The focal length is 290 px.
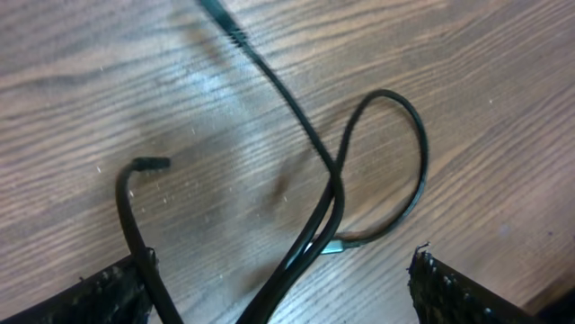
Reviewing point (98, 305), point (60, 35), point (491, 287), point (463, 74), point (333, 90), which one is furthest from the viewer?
point (491, 287)

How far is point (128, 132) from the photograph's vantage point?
174mm

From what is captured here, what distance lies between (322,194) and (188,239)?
3.80 inches

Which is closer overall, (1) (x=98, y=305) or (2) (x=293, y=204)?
(1) (x=98, y=305)

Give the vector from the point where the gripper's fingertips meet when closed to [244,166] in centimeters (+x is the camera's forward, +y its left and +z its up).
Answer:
(10.0, 2.8, 3.1)

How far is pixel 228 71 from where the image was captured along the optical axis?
0.611ft

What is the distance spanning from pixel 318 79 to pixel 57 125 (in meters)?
0.161

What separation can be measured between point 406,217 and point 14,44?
0.277 m

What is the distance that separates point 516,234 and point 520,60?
15.8 centimetres

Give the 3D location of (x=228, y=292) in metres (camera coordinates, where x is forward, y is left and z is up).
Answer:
(0.202, 0.042, -0.090)

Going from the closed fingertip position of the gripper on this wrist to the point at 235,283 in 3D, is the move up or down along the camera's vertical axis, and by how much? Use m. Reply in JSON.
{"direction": "down", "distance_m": 0.050}

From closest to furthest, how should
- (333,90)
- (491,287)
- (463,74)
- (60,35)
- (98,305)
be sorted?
(98,305), (60,35), (333,90), (463,74), (491,287)

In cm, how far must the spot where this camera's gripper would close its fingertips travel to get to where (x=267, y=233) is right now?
11.2

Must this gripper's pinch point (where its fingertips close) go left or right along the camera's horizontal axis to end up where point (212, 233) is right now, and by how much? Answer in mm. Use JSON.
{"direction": "left", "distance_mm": 50}

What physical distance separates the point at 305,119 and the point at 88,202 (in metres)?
0.145

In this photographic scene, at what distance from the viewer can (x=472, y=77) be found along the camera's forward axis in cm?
23.9

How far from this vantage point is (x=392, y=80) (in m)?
0.219

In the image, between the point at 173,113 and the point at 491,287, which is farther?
the point at 491,287

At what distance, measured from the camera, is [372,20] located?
0.688 ft

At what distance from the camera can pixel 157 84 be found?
0.576ft

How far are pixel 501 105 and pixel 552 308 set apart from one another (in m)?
0.220

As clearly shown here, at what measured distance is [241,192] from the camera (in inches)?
7.75

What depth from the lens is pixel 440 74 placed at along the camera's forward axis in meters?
0.231

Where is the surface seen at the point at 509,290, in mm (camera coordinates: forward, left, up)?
(278, -213, -123)

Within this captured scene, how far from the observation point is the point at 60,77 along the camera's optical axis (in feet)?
0.531

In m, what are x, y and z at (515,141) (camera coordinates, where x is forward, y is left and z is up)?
(0.260, -0.204, 0.019)

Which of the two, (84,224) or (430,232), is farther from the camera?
(430,232)
